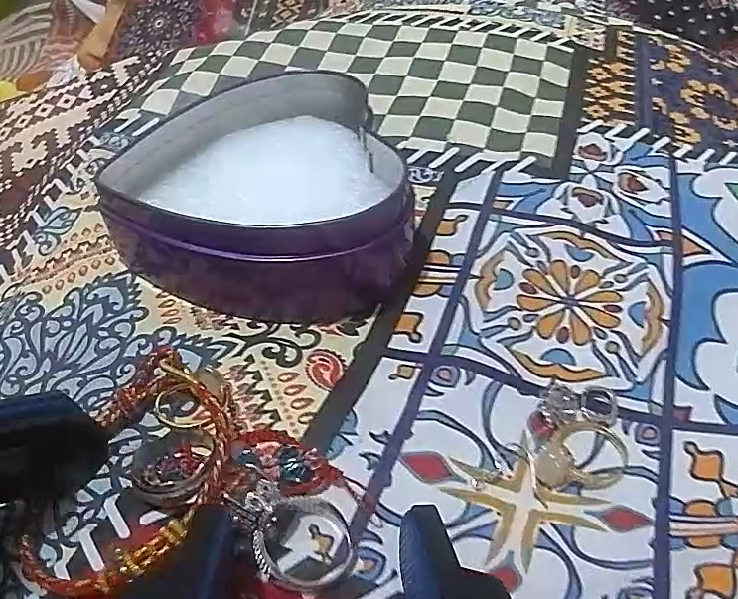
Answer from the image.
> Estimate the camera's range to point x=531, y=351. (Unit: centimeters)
16.6
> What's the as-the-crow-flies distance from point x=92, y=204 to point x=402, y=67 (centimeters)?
15.4
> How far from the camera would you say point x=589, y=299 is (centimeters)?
17.7
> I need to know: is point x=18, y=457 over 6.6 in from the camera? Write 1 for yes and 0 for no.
0
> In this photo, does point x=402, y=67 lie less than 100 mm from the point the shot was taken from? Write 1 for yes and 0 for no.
0
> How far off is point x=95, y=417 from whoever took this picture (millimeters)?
150
